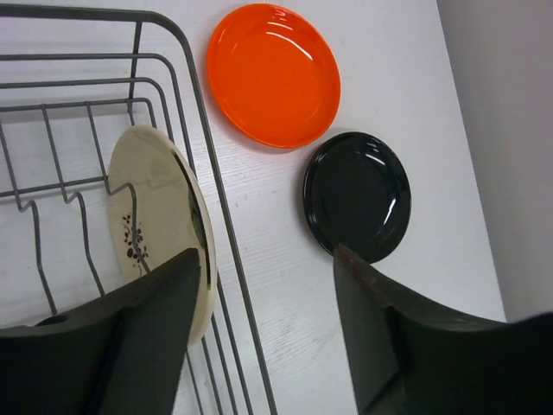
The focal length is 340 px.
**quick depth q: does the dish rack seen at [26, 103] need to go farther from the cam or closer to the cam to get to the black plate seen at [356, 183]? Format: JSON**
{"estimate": "farther"}

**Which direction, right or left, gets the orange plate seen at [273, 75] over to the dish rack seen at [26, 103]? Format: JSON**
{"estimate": "left"}

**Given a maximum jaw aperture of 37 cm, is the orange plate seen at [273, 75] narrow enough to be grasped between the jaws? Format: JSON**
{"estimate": true}

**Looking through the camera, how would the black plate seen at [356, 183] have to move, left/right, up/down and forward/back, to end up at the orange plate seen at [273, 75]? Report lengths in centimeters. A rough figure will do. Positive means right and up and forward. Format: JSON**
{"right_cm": -10, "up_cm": 11, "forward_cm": -3}

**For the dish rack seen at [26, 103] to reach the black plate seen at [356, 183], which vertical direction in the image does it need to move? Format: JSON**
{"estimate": "down"}

